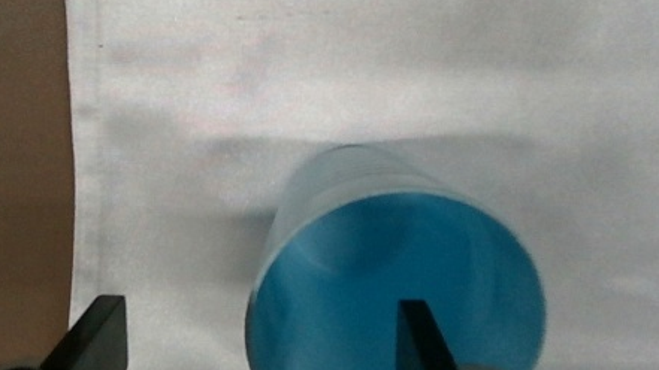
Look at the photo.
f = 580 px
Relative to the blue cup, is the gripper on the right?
no
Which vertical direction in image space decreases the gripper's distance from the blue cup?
up
